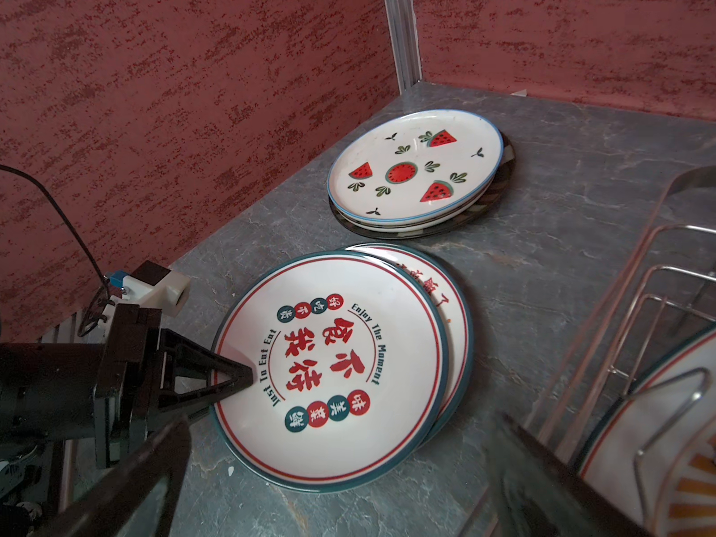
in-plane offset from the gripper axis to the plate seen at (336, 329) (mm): right: 6, down: 95
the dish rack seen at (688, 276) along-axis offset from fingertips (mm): 134
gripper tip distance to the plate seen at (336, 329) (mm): 191
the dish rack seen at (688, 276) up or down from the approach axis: down
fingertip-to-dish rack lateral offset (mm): right: 272
